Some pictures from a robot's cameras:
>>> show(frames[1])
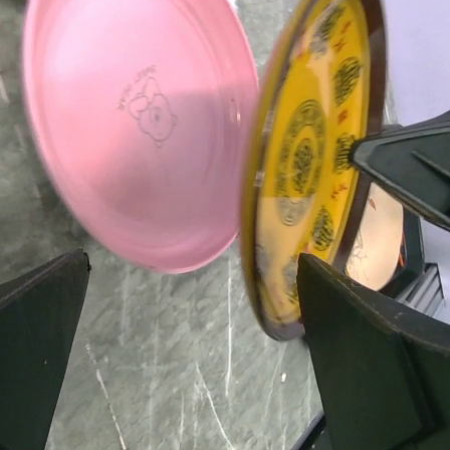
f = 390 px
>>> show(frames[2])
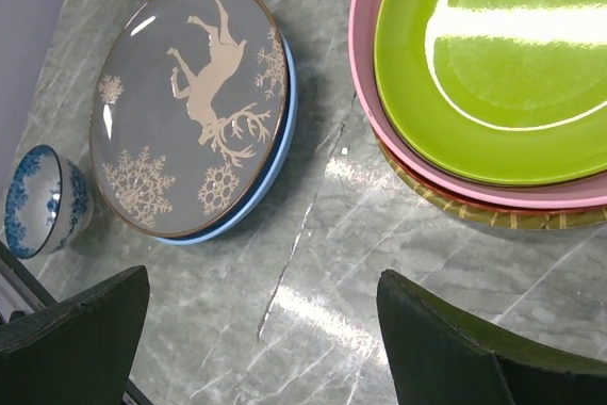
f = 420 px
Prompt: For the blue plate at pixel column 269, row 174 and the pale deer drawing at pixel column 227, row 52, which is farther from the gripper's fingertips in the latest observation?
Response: The pale deer drawing.

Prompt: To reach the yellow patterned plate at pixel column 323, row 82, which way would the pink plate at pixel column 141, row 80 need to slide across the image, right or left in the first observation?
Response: Right.

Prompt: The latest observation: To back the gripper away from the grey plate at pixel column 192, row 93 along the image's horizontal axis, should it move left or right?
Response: Right.

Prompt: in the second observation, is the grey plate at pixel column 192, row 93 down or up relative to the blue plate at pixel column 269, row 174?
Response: Up.

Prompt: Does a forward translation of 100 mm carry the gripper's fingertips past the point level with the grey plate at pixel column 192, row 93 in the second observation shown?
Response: No.

